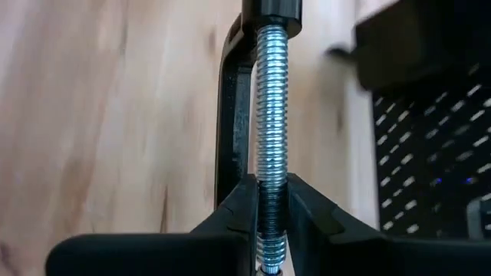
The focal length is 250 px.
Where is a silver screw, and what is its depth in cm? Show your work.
Position in the image: (271, 79)
Edge pixels: (257, 149), (287, 149)
Span in pixels = 287 − 257 = 30 px
Physical span ≈ 1.1 cm
Distance = focal length × physical span / span in pixels = 250 × 1.1 / 30 = 9.2 cm
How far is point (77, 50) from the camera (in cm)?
16.5
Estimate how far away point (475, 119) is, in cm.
23.9
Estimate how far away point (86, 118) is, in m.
0.163
